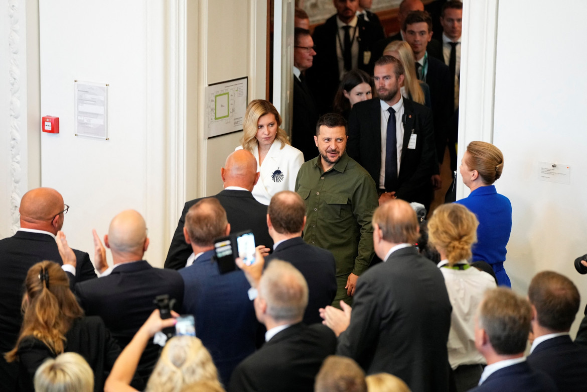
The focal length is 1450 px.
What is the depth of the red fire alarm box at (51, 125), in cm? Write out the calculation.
Edge pixels: (50, 115), (50, 133)
True span ≈ 13.8 cm
Apparent span = 133 - 115 = 18 px
Depth = focal length × true span / apparent span = 1450 × 13.8 / 18 = 1111.7 cm
